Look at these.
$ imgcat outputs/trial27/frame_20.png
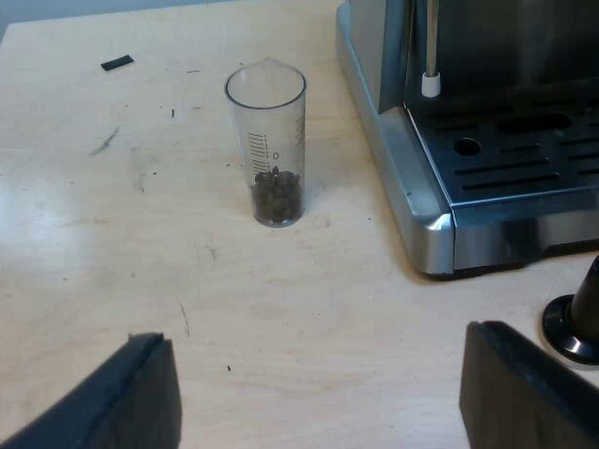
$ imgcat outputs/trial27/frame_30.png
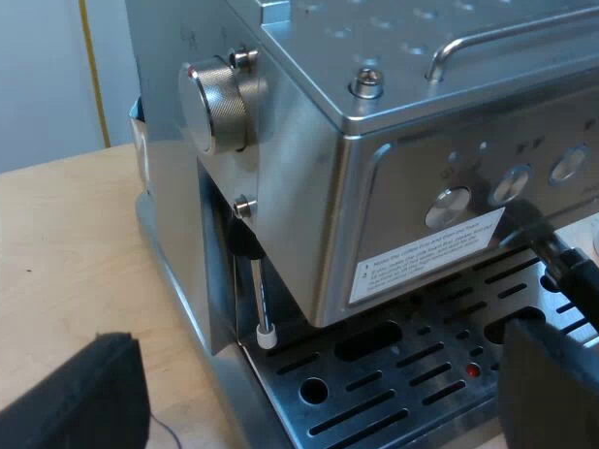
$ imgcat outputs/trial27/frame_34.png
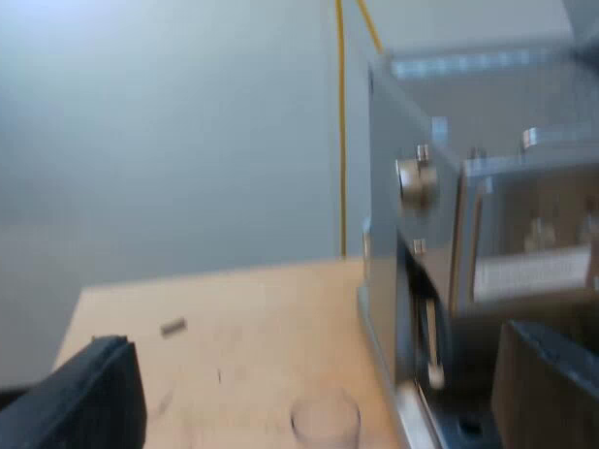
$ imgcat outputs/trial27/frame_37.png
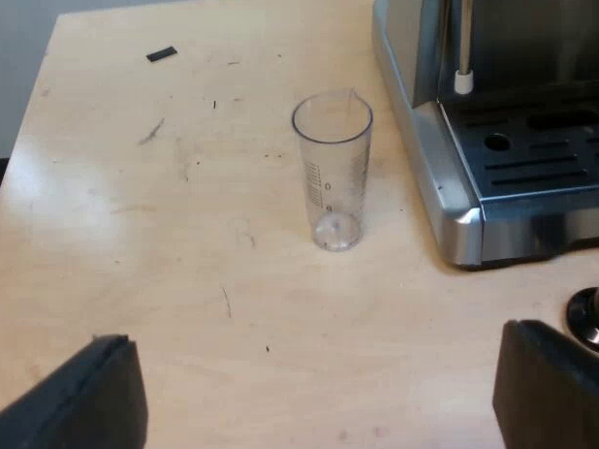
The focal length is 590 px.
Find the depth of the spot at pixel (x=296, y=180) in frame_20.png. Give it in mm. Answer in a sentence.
It's 422 mm away.
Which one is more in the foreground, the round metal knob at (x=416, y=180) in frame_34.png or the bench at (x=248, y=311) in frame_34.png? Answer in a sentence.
Pretty sure it's the round metal knob.
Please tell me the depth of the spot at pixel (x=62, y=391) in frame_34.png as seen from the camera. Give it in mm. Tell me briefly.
Looks like 91 mm.
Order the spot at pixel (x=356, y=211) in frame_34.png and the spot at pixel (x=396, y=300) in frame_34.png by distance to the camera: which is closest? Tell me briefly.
The spot at pixel (x=396, y=300) in frame_34.png.
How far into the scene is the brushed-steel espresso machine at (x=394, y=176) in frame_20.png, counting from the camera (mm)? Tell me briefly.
Close to 418 mm.
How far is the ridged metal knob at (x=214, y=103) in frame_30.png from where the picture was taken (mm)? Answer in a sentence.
It's roughly 226 mm from the lens.
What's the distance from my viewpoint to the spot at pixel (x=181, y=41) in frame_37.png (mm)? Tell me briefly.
Estimated at 664 mm.
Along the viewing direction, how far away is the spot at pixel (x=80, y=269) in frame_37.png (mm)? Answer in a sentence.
The camera is 456 mm from the spot at pixel (x=80, y=269) in frame_37.png.
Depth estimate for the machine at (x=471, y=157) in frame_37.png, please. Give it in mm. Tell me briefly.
Estimated at 423 mm.
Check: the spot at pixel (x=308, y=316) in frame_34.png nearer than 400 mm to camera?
no
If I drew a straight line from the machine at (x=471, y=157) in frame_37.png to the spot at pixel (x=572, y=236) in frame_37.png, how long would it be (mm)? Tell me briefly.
Estimated: 87 mm.
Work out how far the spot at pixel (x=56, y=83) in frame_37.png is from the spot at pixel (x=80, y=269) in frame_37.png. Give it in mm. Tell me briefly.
Close to 262 mm.
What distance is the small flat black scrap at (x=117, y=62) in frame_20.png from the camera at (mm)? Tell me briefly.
Depth: 619 mm.
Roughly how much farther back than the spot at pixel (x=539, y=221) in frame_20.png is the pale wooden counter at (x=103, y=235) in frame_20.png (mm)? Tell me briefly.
Close to 78 mm.
